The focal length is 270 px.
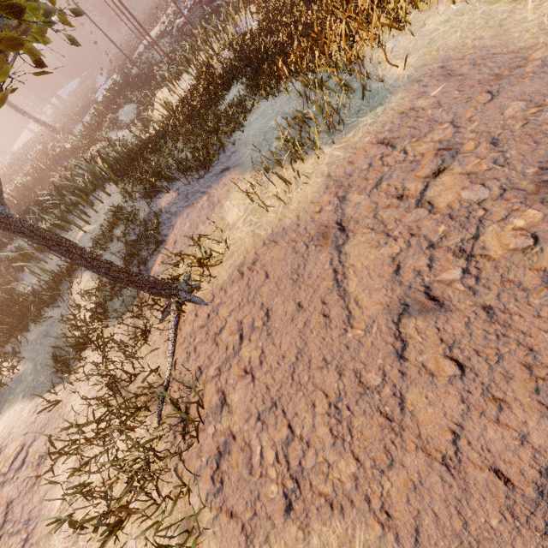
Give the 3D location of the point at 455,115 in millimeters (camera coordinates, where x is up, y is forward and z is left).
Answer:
(1733, 2990, -1986)

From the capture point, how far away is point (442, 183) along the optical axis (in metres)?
2.75

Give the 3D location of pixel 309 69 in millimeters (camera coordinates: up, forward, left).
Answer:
(3974, 5332, -691)

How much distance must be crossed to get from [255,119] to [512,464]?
6.43 metres

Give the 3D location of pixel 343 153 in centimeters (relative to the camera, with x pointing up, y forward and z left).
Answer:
(166, 377, -96)

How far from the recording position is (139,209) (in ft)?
23.1

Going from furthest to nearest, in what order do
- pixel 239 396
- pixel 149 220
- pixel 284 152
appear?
1. pixel 149 220
2. pixel 284 152
3. pixel 239 396

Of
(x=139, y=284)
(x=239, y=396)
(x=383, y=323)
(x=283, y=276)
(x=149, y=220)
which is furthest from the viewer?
(x=149, y=220)

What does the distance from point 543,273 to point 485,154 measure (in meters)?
1.30

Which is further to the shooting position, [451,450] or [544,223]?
[544,223]

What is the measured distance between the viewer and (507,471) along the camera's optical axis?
1694 millimetres

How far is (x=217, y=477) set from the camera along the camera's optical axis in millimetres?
2750

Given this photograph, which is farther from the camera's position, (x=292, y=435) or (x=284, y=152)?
(x=284, y=152)

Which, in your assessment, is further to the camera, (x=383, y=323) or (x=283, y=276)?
(x=283, y=276)

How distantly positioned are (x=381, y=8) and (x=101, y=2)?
3613 inches

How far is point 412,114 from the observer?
11.0 feet

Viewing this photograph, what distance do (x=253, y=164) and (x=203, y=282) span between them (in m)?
2.17

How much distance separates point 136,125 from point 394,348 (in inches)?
888

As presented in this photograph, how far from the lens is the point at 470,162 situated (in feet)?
8.76

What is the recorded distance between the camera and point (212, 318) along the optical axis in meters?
3.87

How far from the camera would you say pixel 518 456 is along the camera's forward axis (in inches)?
66.7

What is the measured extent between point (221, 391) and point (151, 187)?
6.45 metres

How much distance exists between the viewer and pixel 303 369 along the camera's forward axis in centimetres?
276
